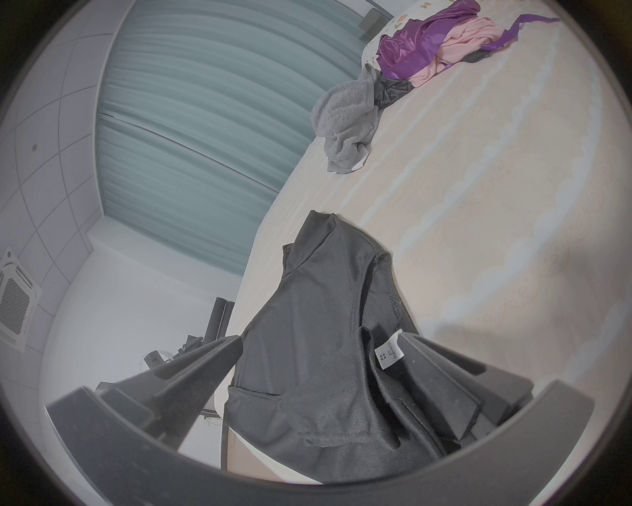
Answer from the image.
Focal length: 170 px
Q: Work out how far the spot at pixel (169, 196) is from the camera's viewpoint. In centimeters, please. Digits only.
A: 155
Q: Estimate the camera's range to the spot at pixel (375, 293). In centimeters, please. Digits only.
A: 16
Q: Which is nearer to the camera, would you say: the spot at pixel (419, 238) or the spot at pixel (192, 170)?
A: spot at pixel (419, 238)
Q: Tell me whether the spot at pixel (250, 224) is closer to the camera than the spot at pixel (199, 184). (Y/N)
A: N.
